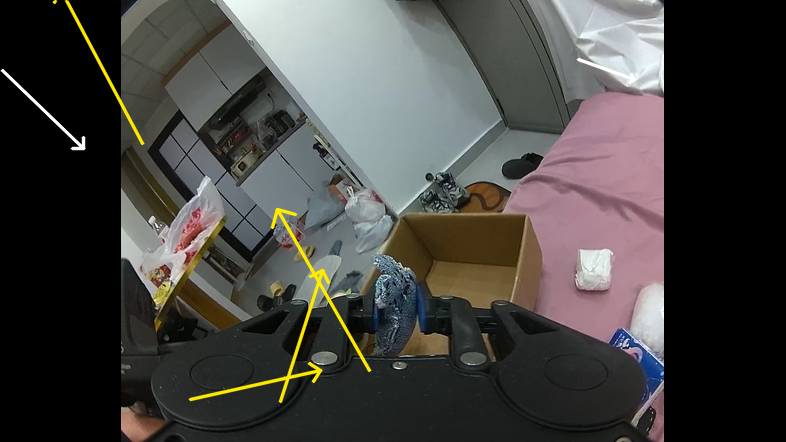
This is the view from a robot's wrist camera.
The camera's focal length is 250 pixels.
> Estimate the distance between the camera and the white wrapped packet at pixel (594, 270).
19 cm
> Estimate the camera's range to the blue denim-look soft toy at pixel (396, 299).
12 cm
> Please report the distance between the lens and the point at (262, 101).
210 cm
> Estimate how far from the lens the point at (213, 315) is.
59 cm
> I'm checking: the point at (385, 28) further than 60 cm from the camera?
yes
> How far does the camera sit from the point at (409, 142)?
120 cm
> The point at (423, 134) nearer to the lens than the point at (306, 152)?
yes
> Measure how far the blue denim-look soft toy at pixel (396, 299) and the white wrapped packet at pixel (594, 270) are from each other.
20 cm
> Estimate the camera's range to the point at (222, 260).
227 cm
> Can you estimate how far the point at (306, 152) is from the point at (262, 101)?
87 cm
